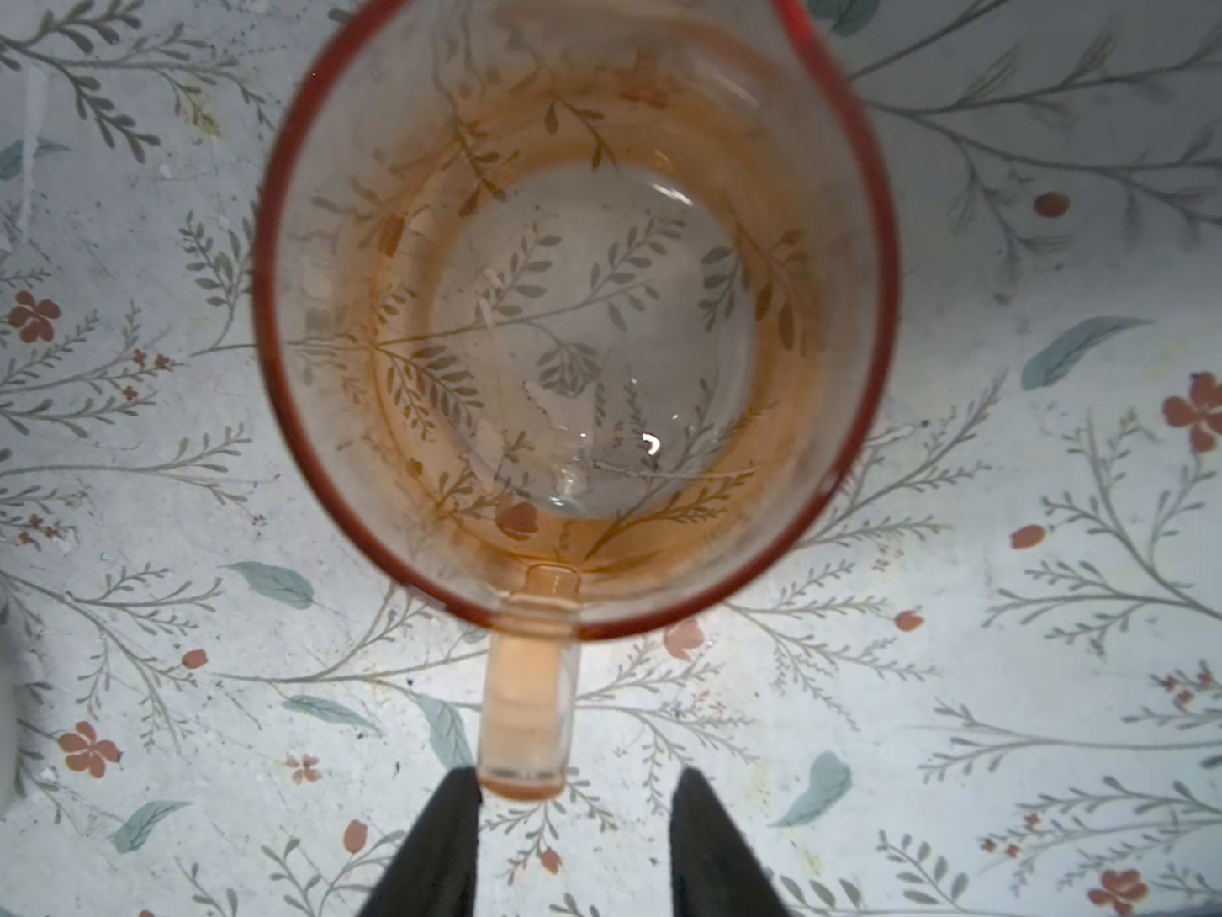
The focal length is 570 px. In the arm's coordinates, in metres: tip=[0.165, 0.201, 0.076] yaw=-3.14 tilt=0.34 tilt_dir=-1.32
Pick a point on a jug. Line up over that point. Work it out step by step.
Jug: at (575, 252)
Where the gripper would land: (593, 632)
Error right in the picture ≈ -0.005 m
Error up in the picture ≈ 0.097 m
Picture right, in the arm's axes = (cos(yaw), sin(yaw)) = (cos(-3.14), sin(-3.14)) = (-1.000, -0.002)
Picture up, in the arm's axes = (-sin(yaw), cos(yaw)) = (0.002, -1.000)
Move = error right × picture right + error up × picture up = -0.005 × (-1.000, -0.002) + 0.097 × (0.002, -1.000) = (0.005, -0.097) m
Target = tip + move = (0.165, 0.201) + (0.005, -0.097) = (0.170, 0.104) m
Distance to move = √(0.005² + (-0.097)²) = 0.097 m
Lined up already (within 0.02 m)? 0.097 ≥ 0.02, so no
